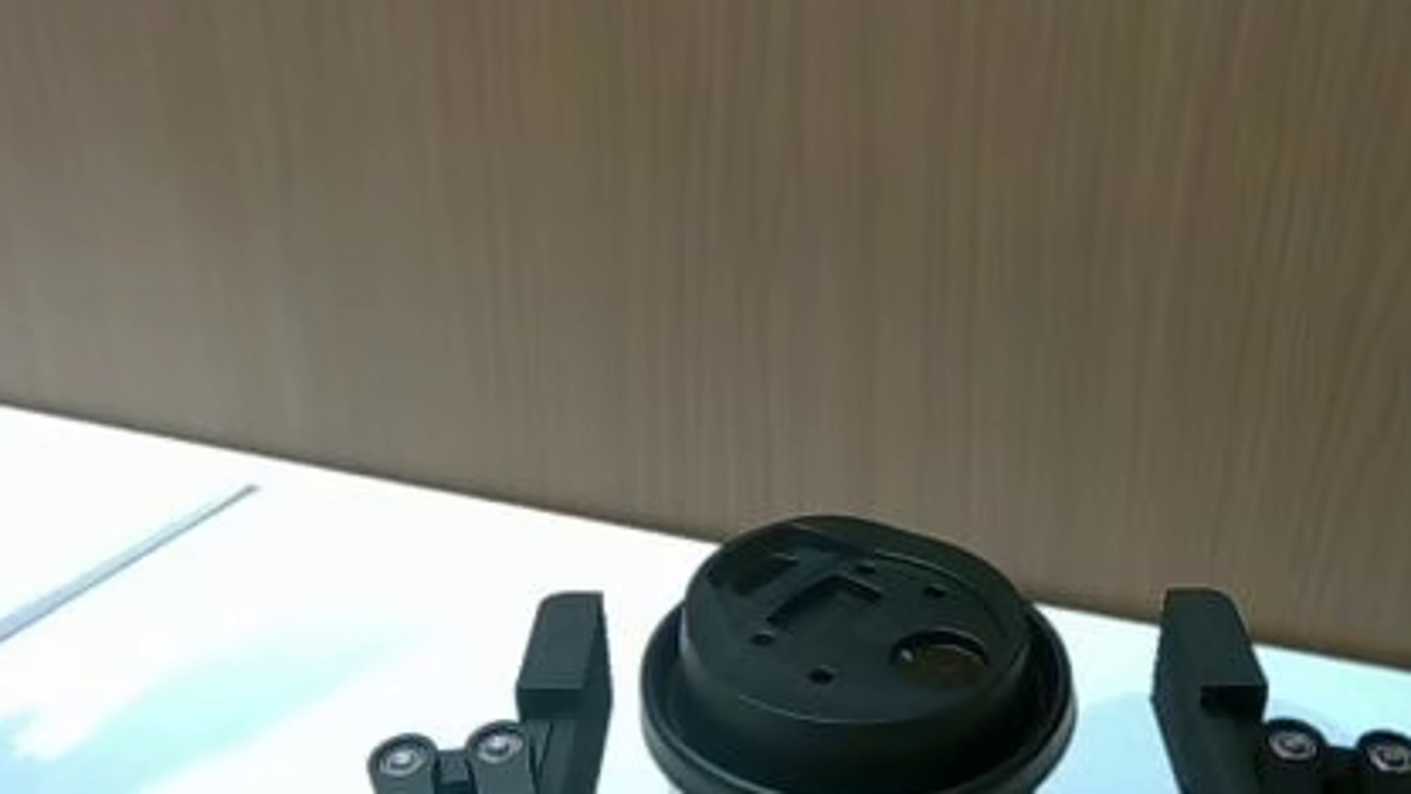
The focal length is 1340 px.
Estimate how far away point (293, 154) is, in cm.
51.4
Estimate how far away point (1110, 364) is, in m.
0.443
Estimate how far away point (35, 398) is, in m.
0.610
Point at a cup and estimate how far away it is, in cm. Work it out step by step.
Position in the image: (856, 697)
Edge pixels: (647, 731), (1069, 695)
Size in pixels = √((1069 − 647)² + (731 − 695)²) = 424 px
Actual size ≈ 8.6 cm
Distance from the camera = focal length × actual size ÷ size in pixels = 1340 × 8.6 ÷ 424 = 27.2 cm
